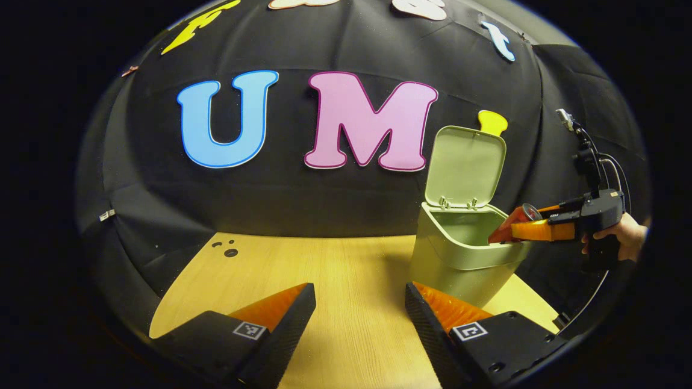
**Question:** Say the depth of the table at (332, 267). Report lengths in millimeters. Leave out the unit.
**Answer:** 546

**Question:** Which is nearer to us in this shot, point (319, 138) or point (450, 291)?
**Answer:** point (450, 291)

**Question:** Estimate the camera's range to point (417, 62). Report lengths in millimeters. Leave out the unit.
**Answer:** 391

**Question:** whats closer to the camera point (375, 185) or point (358, 339)
**Answer:** point (358, 339)

**Question:** Is point (342, 327) more distant from the camera than 500 millimeters? (yes/no)
**Answer:** No.

**Question:** Compute the depth of point (266, 288) in camera coordinates. Report lengths in millimeters. Leave out the unit.
**Answer:** 437

